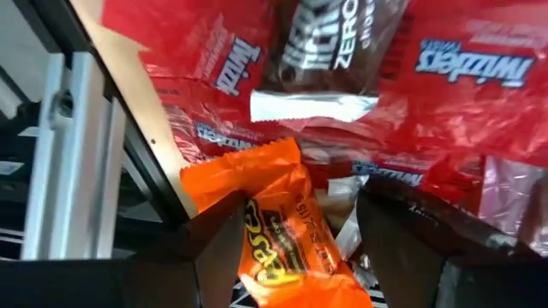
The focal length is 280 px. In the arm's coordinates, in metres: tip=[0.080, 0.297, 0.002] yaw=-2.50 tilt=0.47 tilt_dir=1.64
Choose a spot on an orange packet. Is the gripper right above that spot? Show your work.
Orange packet: at (282, 231)
Spot straight below the gripper: (306, 201)
Gap right in the image: about -0.006 m
Gap up in the image: about 0.001 m
Image right, in the arm's axes = (cos(yaw), sin(yaw)) = (cos(-2.50), sin(-2.50)) = (-0.801, -0.598)
Image up, in the arm's axes = (-sin(yaw), cos(yaw)) = (0.598, -0.801)
Move = gap right * image right + gap up * image up = -0.006 * (-0.801, -0.598) + 0.001 * (0.598, -0.801) = (0.005, 0.003) m
Target = tip + move = (0.080, 0.297) + (0.005, 0.003) = (0.085, 0.300) m
Length of the move = sqrt(0.005^2 + 0.003^2) = 0.006 m
Lined up (within 0.02 m)? 0.006 < 0.02, so yes
